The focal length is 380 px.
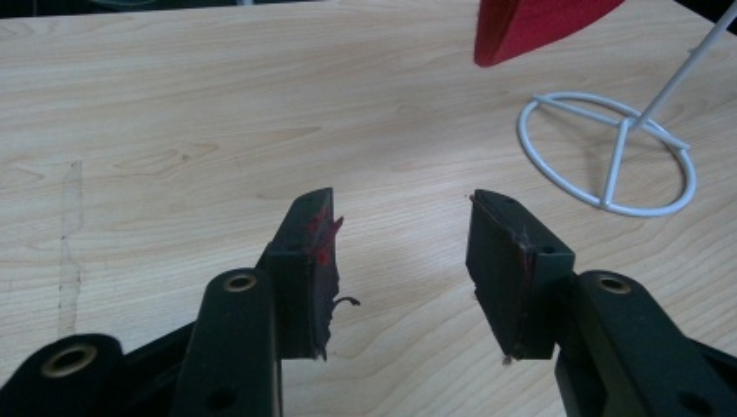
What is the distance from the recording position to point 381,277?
20.7 centimetres

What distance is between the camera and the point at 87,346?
0.190ft

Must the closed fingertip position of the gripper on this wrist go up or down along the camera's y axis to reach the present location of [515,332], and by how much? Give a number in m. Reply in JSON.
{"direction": "down", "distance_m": 0.019}

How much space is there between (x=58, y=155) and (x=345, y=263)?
192 mm

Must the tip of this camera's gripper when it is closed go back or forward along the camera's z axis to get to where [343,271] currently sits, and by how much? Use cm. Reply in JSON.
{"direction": "forward", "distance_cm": 9.3}

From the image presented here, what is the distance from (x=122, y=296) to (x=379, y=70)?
0.256 m

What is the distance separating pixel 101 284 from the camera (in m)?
0.187

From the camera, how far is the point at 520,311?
3.06 inches

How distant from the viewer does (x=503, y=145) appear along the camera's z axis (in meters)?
0.289

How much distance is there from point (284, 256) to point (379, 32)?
35.3 cm

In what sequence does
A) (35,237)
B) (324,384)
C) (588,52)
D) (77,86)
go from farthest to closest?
(588,52), (77,86), (35,237), (324,384)

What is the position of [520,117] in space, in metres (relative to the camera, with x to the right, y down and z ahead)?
(0.123, -0.074, 0.305)

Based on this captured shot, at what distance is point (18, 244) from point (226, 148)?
120 mm

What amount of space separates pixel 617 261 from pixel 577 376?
201 mm

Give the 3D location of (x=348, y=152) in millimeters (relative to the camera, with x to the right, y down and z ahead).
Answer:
(-14, -40, 264)

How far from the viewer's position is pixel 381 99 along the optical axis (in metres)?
0.305

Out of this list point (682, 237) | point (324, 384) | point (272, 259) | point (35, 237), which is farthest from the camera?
point (682, 237)

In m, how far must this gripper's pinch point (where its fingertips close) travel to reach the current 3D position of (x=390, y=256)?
0.105

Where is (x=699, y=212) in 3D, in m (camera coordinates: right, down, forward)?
(0.237, 0.003, 0.268)

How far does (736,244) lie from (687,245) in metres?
0.038

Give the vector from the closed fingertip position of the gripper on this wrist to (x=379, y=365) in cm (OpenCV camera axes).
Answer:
(-0.4, 6.7, 6.5)

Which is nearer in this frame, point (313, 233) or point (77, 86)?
point (313, 233)

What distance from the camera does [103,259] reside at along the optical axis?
19.5 centimetres

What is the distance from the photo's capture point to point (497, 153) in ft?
0.923

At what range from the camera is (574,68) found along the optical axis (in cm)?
37.5

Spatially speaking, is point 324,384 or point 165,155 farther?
point 165,155

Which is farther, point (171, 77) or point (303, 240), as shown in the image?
point (171, 77)
